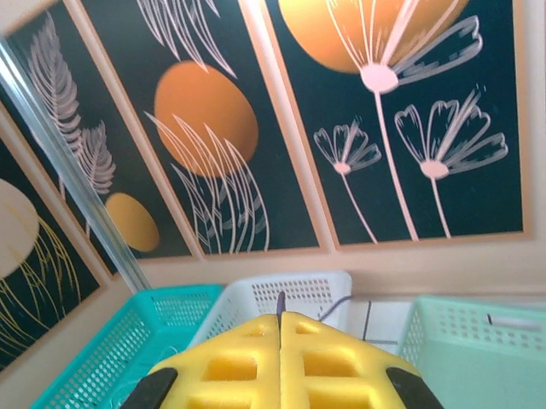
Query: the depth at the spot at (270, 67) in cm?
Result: 56 centimeters
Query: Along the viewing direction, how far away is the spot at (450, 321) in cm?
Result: 51 centimeters
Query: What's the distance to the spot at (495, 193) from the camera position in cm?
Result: 53 centimeters
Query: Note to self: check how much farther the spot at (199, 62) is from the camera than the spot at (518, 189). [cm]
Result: 9 centimeters
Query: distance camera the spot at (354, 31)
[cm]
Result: 49 centimeters
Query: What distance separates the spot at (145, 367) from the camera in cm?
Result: 71 centimeters
